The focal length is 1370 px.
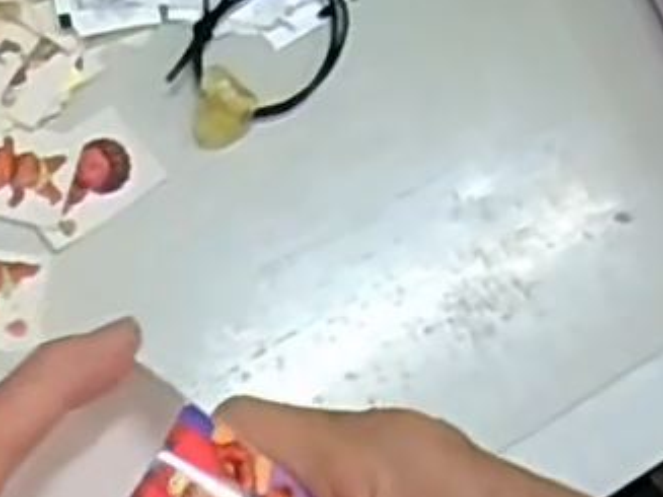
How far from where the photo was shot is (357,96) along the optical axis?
1.390 ft

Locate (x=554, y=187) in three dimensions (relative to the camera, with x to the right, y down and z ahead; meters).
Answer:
(0.067, -0.018, 0.419)

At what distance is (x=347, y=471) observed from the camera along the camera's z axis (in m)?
0.30

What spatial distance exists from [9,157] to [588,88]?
17.9 centimetres

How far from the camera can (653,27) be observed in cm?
43.9

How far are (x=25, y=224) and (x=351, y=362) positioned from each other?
104 millimetres

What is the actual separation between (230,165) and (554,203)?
0.10 meters

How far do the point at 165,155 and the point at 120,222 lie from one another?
25 millimetres

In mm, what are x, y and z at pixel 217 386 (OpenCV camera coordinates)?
(-32, 39, 391)

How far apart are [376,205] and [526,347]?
0.06 metres

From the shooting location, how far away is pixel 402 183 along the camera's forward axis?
417mm

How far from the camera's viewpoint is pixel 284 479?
0.30 metres

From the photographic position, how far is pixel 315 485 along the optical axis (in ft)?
1.00

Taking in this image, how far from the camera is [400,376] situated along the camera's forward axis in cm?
39.5

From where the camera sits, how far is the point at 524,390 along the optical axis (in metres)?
0.40

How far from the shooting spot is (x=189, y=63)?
42.2cm

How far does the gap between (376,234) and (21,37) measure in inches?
4.91

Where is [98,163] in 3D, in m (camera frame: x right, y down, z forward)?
(-0.070, -0.026, 0.408)
